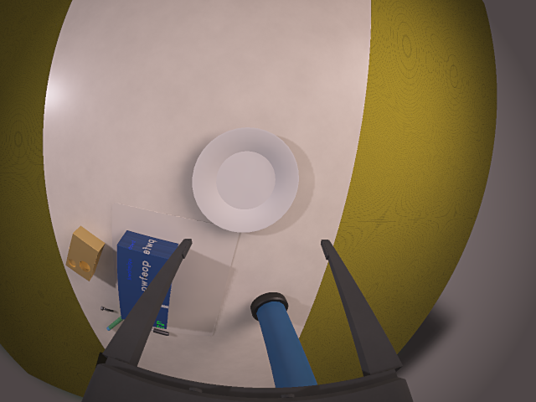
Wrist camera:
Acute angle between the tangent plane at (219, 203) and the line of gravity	67°
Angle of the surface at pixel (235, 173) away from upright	90°
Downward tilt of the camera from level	65°
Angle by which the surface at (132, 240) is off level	90°
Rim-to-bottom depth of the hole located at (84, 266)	1.0 cm
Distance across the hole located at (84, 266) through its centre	2.7 cm
